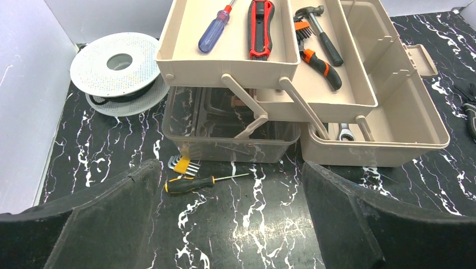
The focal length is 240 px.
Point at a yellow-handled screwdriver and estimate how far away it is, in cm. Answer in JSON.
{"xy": [181, 185], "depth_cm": 41.4}
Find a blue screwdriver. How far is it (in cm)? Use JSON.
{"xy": [209, 39], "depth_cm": 33.8}
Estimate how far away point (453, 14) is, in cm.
73.1
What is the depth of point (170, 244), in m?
0.385
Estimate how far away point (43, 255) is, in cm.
6.1
